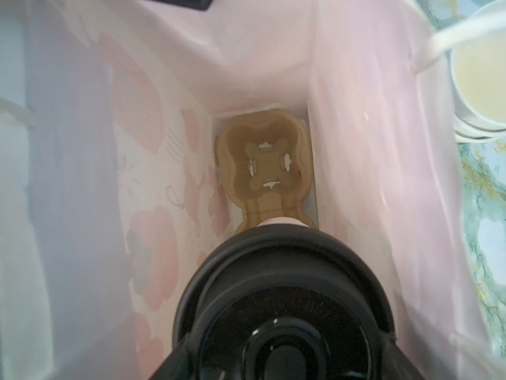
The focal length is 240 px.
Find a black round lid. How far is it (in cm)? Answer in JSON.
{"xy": [284, 314], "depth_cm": 8.0}
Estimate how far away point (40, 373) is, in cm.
7.1
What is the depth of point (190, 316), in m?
0.09
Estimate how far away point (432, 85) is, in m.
0.06
